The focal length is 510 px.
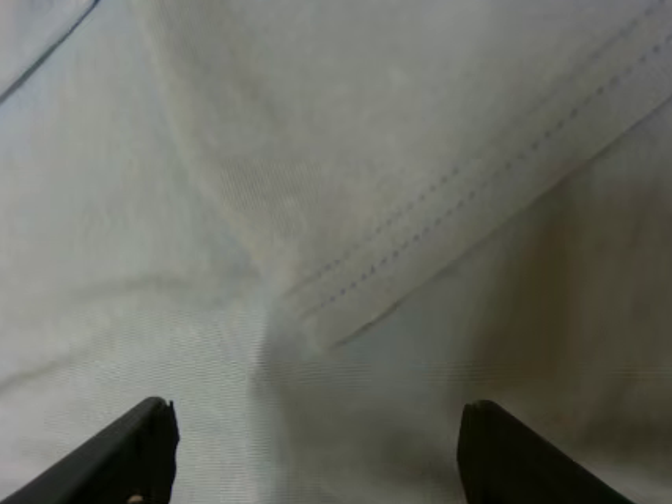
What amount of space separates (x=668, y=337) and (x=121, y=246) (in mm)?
135

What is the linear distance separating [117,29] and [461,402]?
0.436 feet

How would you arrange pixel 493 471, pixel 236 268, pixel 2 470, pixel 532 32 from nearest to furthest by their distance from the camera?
pixel 493 471
pixel 532 32
pixel 236 268
pixel 2 470

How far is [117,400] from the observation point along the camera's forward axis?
0.149 m

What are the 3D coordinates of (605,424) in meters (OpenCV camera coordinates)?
(0.056, 0.036, 0.108)

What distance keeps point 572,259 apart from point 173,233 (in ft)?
0.322

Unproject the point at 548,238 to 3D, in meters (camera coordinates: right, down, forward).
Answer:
(0.044, -0.003, 0.109)

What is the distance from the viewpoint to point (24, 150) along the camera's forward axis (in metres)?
0.152

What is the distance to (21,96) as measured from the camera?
0.496 ft

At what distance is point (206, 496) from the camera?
5.57 inches

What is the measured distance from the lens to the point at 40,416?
15.9cm

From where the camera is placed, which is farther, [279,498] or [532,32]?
[279,498]

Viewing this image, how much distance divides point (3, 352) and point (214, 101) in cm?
11.0

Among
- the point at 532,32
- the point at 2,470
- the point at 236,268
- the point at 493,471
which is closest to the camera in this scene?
the point at 493,471

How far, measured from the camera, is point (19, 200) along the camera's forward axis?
0.155 metres

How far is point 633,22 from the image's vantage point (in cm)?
10.0

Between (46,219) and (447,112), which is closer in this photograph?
(447,112)

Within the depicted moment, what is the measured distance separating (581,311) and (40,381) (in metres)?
0.156

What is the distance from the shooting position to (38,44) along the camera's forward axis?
5.79 inches

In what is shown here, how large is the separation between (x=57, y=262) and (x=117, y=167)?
37 mm

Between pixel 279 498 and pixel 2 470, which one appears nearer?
pixel 279 498

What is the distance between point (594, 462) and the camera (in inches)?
4.32

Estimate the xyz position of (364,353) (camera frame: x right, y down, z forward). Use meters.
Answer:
(0.007, 0.024, 0.123)
